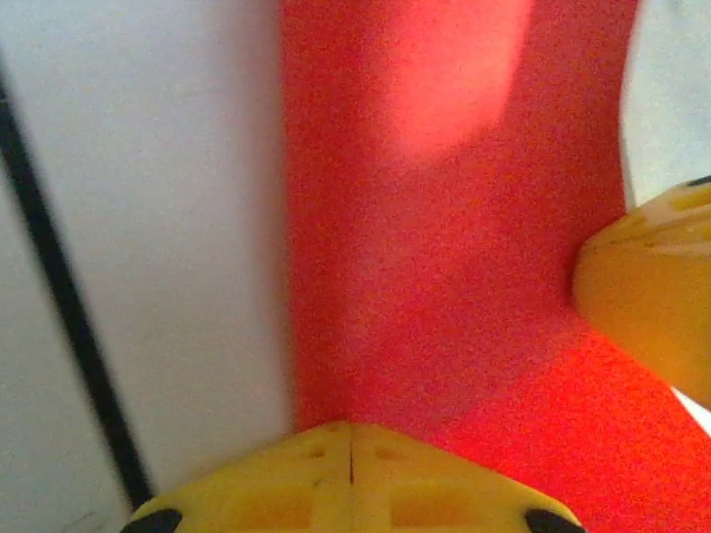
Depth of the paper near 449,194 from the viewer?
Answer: 101 millimeters
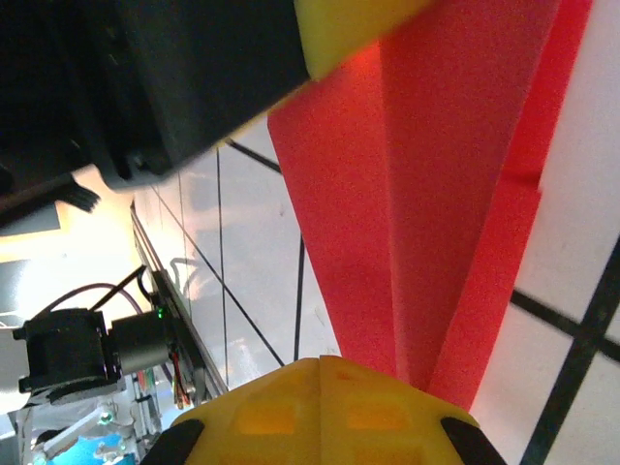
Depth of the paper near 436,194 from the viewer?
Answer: 82 millimeters
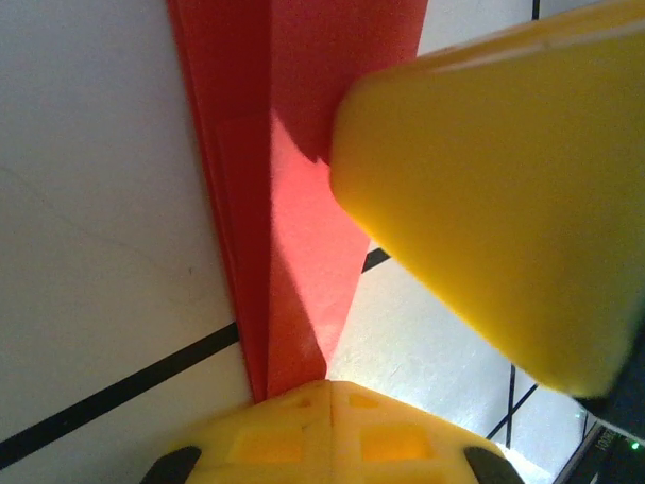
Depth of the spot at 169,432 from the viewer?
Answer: 71 millimeters
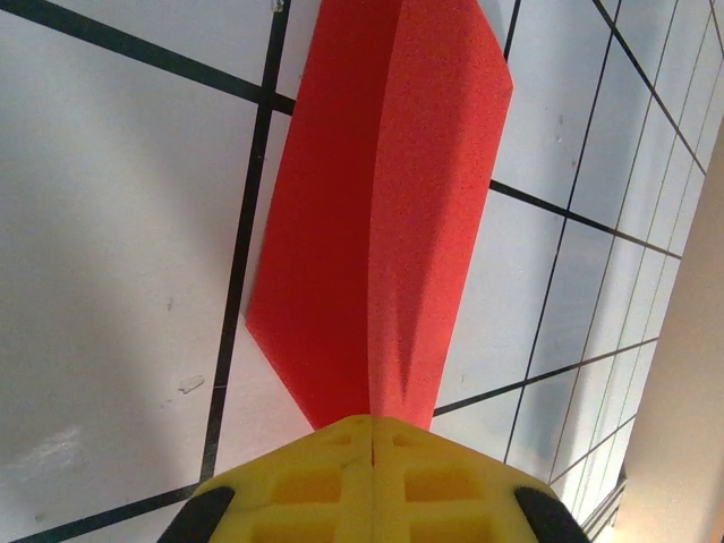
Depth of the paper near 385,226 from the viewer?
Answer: 129 millimeters
